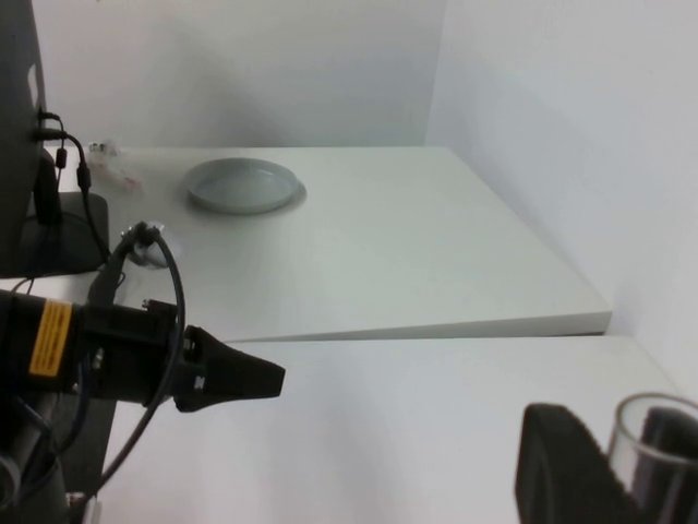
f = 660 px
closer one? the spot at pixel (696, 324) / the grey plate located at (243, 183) the spot at pixel (696, 324)
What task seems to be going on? A robot gripper seems to be working at a white table, perhaps to pick up or place something.
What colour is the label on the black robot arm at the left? Yellow-orange.
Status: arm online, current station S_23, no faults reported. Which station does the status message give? S_23
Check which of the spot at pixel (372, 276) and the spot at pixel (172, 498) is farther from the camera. the spot at pixel (372, 276)
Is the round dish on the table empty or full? It looks empty.
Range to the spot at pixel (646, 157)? around 844 mm
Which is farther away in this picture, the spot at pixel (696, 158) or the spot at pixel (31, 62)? the spot at pixel (31, 62)
